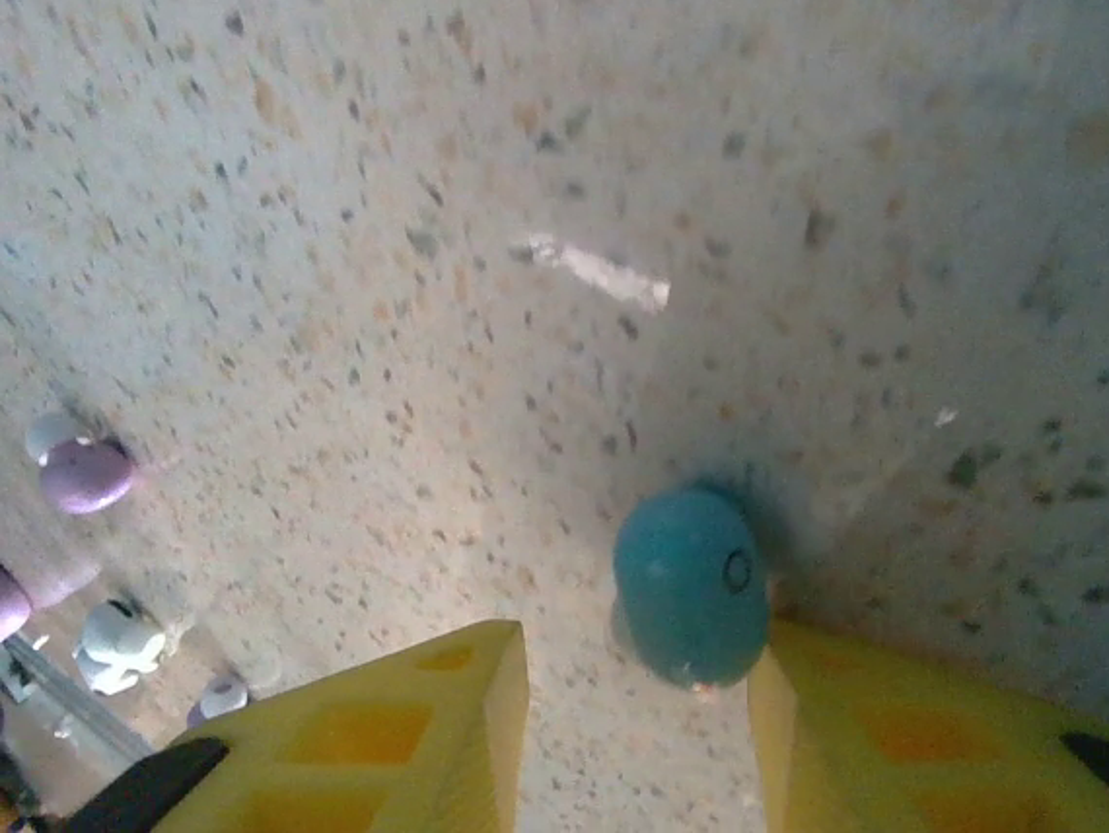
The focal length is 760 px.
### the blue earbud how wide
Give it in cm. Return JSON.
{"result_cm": 1.6}

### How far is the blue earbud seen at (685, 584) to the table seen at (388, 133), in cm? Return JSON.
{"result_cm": 5.7}

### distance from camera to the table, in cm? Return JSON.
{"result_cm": 8.3}

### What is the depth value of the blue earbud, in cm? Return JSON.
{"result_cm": 7.6}

